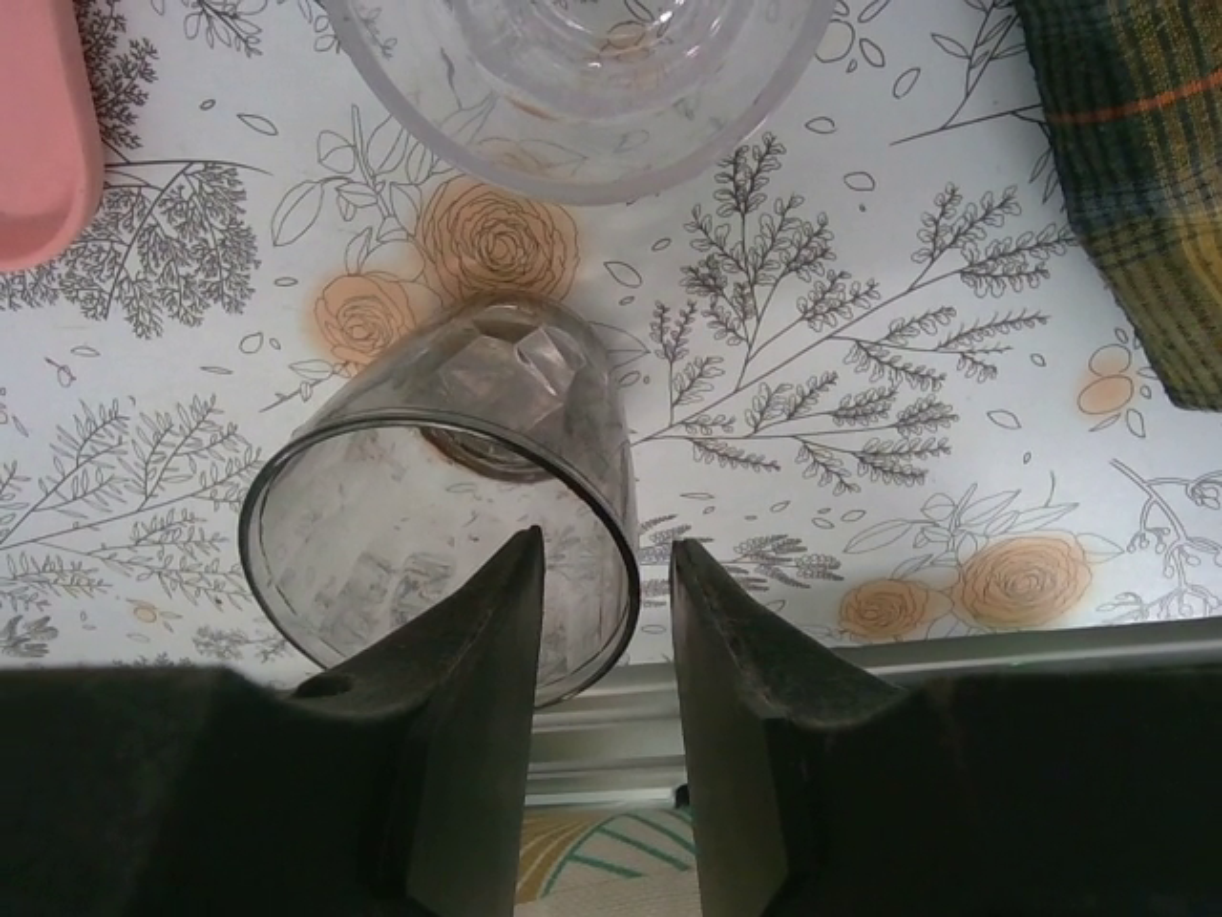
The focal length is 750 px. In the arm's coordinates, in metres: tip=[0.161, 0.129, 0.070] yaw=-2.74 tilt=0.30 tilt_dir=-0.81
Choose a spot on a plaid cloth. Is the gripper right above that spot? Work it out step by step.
Plaid cloth: at (1127, 67)
Where the gripper would land: (606, 551)
Error right in the image ≈ 0.084 m
Error up in the image ≈ 0.084 m
Image right, in the arm's axes = (cos(yaw), sin(yaw)) = (cos(-2.74), sin(-2.74)) = (-0.920, -0.391)
Image up, in the arm's axes = (-sin(yaw), cos(yaw)) = (0.391, -0.920)
Move = error right · image right + error up · image up = 0.084 · (-0.920, -0.391) + 0.084 · (0.391, -0.920) = (-0.044, -0.110) m
New position = tip + move = (0.161, 0.129) + (-0.044, -0.110) = (0.117, 0.019) m
Length of the move = √((-0.044)² + (-0.110)²) = 0.118 m
Lined up (within 0.02 m)? 0.118 ≥ 0.02, so no
